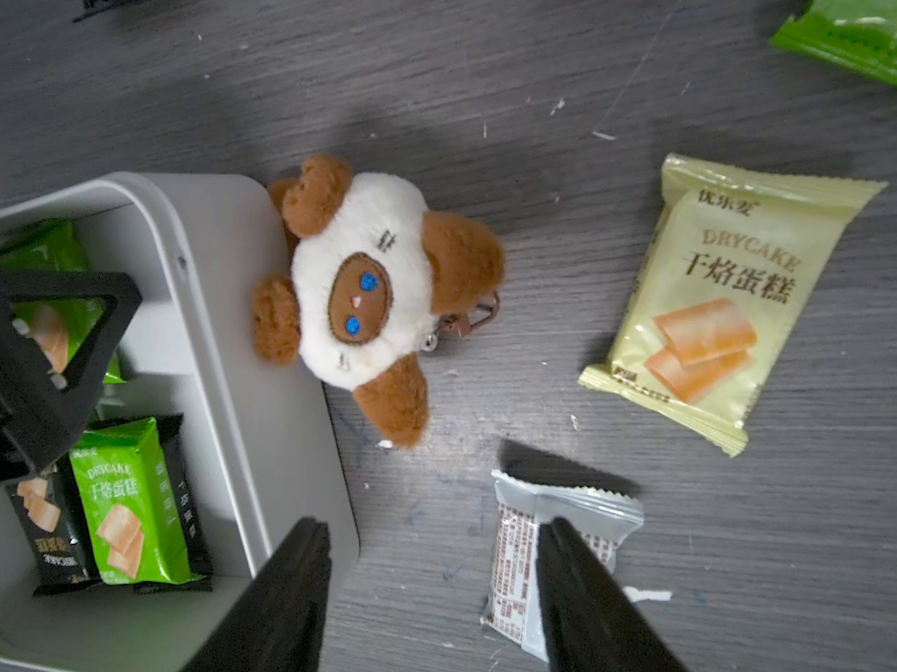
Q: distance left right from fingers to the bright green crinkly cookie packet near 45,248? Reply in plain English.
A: That's 184 mm to the left.
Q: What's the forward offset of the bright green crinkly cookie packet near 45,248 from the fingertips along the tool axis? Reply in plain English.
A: 123 mm forward.
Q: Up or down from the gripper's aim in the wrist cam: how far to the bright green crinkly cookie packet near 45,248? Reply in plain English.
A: About 12 mm up.
